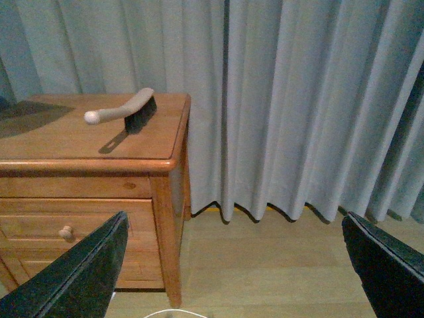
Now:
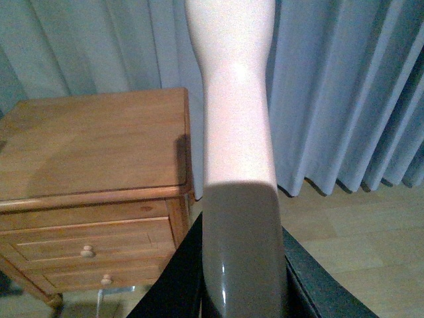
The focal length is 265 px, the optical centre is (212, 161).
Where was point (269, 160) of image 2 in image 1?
moved
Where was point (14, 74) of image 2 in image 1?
[32, 68]
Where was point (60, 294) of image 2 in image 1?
hidden
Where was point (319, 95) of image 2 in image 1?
[318, 110]
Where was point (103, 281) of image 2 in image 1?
hidden
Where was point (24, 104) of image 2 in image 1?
[37, 96]
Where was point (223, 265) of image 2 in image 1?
out of view
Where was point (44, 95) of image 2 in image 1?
[56, 90]
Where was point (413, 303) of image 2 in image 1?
out of view
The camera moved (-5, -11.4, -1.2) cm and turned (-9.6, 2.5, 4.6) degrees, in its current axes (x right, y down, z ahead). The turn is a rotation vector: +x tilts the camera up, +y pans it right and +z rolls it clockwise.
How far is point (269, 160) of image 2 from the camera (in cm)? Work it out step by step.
Same point in image 1: it moved, so can't triangulate
Depth ≈ 8.2 cm
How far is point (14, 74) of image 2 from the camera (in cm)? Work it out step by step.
Same point in image 1: (32, 68)
Lens distortion: small
Without the rotation = (32, 68) rotated by (9.6, -2.5, -4.6) degrees = (-10, 28)
Disparity in y = 28 − 74 = -46 px
Pixels from centre = 28 − 161 = -133 px
Depth = (focal length × move down − pixels from centre × move ahead) / disparity = (265 × (-11.4) − (-133) × (-1.2)) / (-46) = (-3021 − 159.6) / (-46) = -3180.6 / (-46) = 69.1 cm
